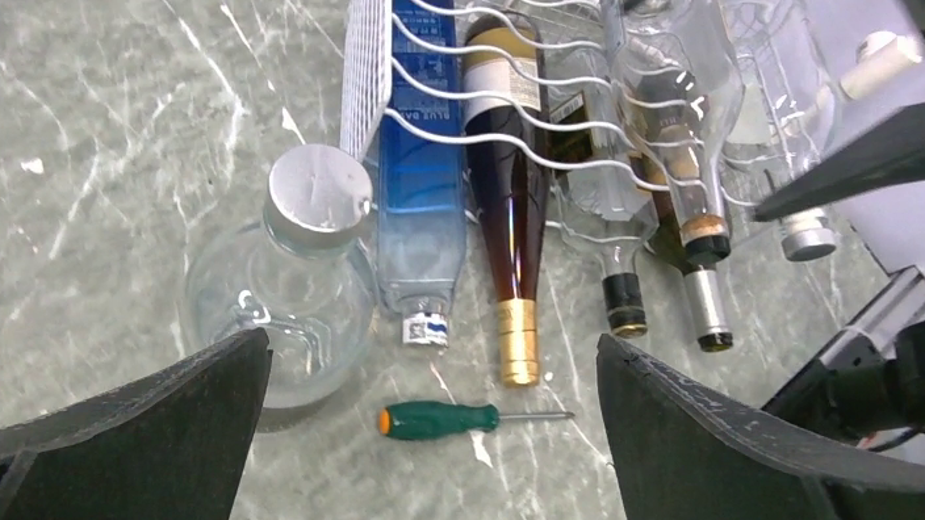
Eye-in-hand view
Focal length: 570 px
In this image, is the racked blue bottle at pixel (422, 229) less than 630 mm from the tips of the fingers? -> yes
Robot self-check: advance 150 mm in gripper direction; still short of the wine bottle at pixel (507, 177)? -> yes
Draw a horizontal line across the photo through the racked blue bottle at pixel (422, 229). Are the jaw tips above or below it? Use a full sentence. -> The jaw tips appear below the racked blue bottle at pixel (422, 229) in the photo.
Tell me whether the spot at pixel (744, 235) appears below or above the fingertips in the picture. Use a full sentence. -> In the picture, the spot at pixel (744, 235) is above the fingertips.
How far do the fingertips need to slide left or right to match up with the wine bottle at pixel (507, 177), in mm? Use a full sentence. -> With respect to the gripper tips, the lateral displacement of the wine bottle at pixel (507, 177) is 46 mm right.
